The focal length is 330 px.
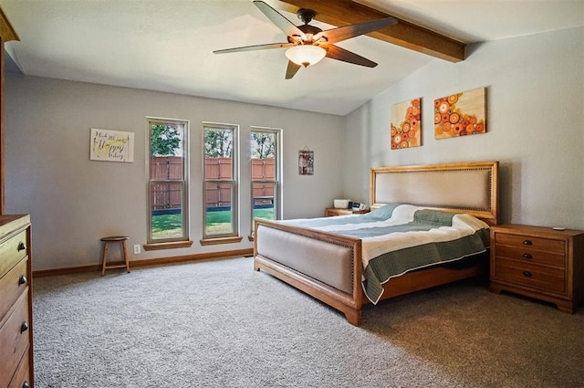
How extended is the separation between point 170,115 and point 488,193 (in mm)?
4251

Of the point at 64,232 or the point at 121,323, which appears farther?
the point at 64,232

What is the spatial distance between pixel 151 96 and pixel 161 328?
325 centimetres

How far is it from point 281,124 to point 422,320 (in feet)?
12.6

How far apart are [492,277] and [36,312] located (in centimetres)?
434

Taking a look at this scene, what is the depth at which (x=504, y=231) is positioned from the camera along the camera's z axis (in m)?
3.31

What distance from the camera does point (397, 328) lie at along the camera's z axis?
2.58 m

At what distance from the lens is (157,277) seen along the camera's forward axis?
3965mm

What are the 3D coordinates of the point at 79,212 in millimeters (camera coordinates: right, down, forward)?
(-2682, 231, 4164)

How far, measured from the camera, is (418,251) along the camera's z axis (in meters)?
2.98

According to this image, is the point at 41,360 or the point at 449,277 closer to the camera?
the point at 41,360

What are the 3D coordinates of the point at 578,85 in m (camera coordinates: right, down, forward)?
(2.82, -1.07, 3.24)

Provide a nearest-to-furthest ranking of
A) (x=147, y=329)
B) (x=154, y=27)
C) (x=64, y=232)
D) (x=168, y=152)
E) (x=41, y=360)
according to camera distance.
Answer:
1. (x=41, y=360)
2. (x=147, y=329)
3. (x=154, y=27)
4. (x=64, y=232)
5. (x=168, y=152)

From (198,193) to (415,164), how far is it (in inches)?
127

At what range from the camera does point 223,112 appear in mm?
5082

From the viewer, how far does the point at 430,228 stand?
11.9 feet

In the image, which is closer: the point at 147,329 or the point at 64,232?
the point at 147,329

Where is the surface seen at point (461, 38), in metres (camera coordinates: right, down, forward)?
(2.02, -1.85, 3.93)

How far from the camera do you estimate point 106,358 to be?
214 cm

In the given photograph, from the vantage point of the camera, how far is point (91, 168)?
4.23m

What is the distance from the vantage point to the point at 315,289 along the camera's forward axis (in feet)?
10.1

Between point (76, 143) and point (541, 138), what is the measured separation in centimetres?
540

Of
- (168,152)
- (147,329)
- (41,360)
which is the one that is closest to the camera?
(41,360)
